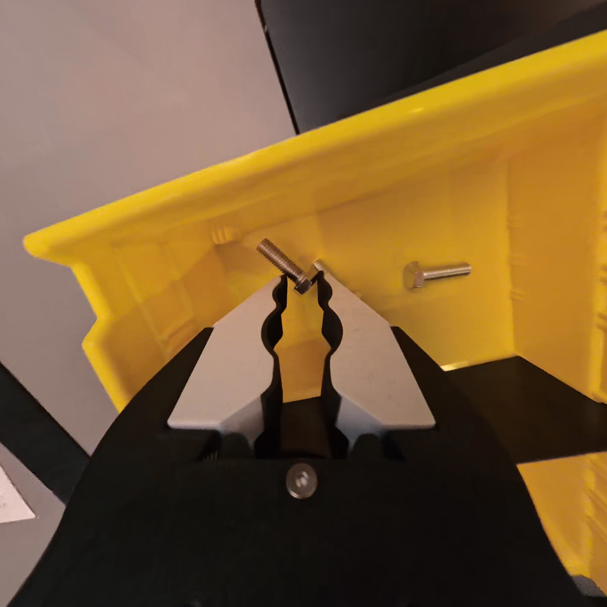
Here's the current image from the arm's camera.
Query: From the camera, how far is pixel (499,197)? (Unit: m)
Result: 0.154m
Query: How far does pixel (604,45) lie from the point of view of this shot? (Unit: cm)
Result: 5.4cm
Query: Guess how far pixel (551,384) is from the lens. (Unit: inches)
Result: 5.9in
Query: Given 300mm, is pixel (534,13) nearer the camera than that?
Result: yes
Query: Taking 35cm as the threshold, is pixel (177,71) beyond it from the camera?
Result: no
